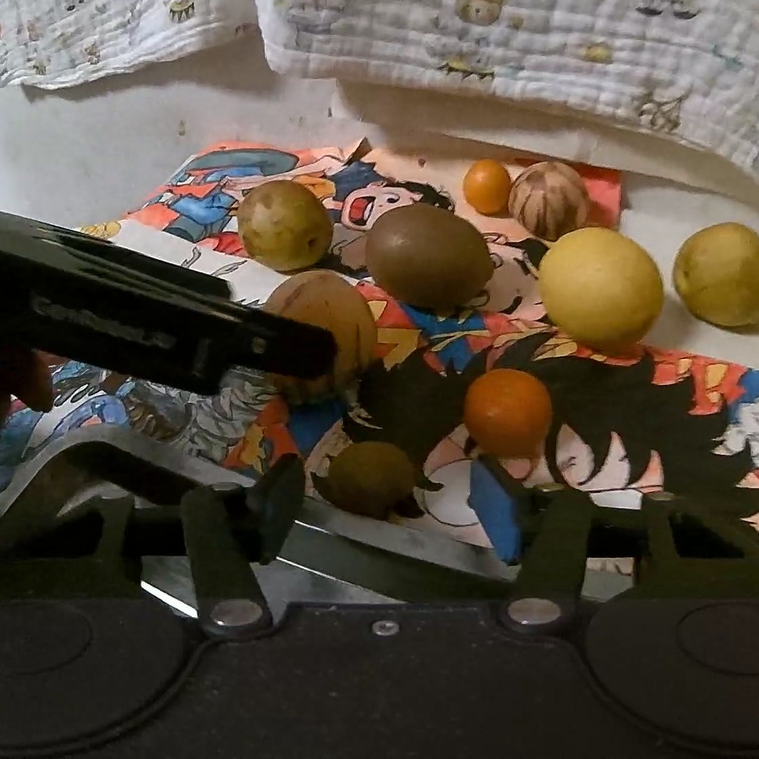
If the items were listed from top to bottom as they appear in the image, would the yellow-green fruit at (728, 274) come after the small brown fruit at (370, 478)?
(A) yes (B) no
Answer: B
If the yellow-green fruit at (728, 274) and the small brown fruit at (370, 478) traded places, would the yellow-green fruit at (728, 274) end up to the right or left of the small brown fruit at (370, 478)?
(A) right (B) left
Answer: B
For someone facing the camera, would it be right to tell them the small brown fruit at (370, 478) is on their right compared to the yellow-green fruit at (728, 274)?
(A) no (B) yes
Answer: B
